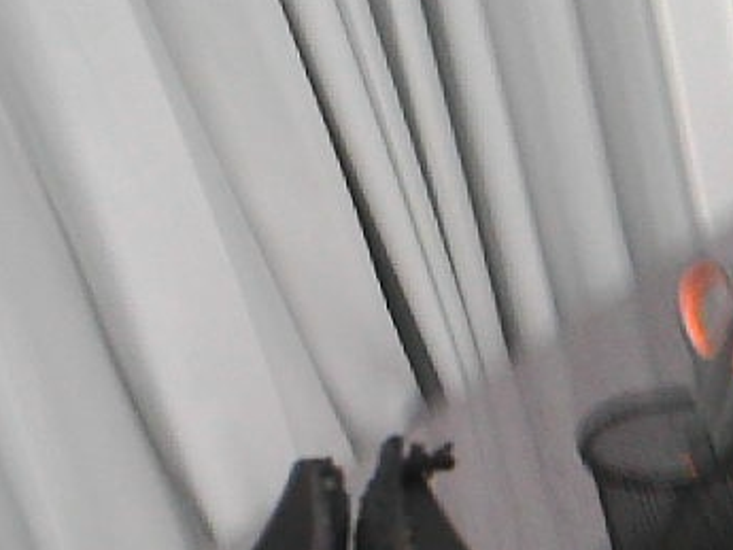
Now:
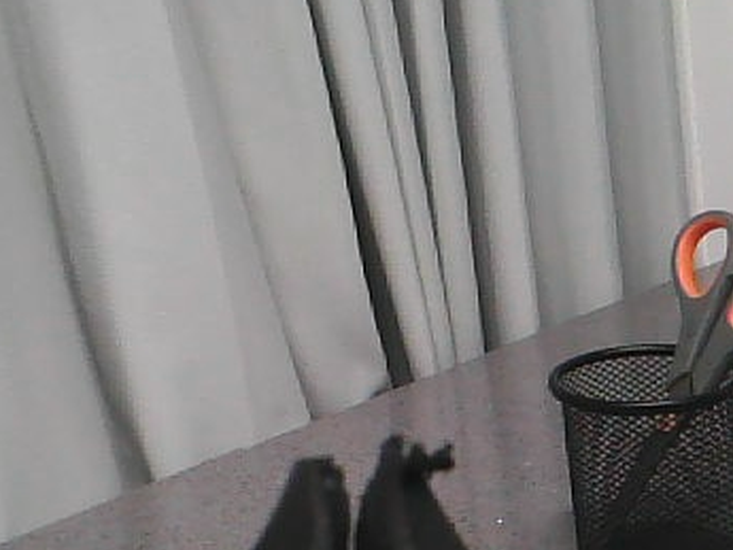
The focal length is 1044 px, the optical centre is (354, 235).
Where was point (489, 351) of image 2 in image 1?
[515, 363]
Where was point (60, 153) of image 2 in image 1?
[85, 252]
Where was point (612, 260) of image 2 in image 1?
[619, 242]
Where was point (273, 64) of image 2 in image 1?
[273, 121]
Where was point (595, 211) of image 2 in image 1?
[598, 200]
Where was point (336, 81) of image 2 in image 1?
[336, 126]
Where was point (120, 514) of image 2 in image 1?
out of view
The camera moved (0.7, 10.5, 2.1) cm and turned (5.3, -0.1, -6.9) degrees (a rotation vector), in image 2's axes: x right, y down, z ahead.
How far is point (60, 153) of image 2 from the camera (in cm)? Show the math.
Match in image 1: (85, 252)
Lens distortion: small
Corrected for the turn = (85, 252) rotated by (-5.3, 0.1, 6.9) degrees = (80, 316)
Parallax in y = 316 - 153 = 163 px
Pixels from centre = 316 - 235 = 81 px
Depth = (focal length · move down - pixels from centre · move ahead) / parallax = (1044 · 10.5 - 81 · 2.1) / 163 = (10962 - 170.1) / 163 = 10791.9 / 163 = 66.2 cm
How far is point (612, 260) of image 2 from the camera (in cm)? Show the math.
Match in image 1: (619, 242)
Lens distortion: small
Corrected for the turn = (619, 242) rotated by (-5.3, 0.1, 6.9) degrees = (614, 371)
Parallax in y = 371 - 260 = 111 px
Pixels from centre = 371 - 235 = 136 px
Depth = (focal length · move down - pixels from centre · move ahead) / parallax = (1044 · 10.5 - 136 · 2.1) / 111 = (10962 - 285.6) / 111 = 10676.4 / 111 = 96.2 cm
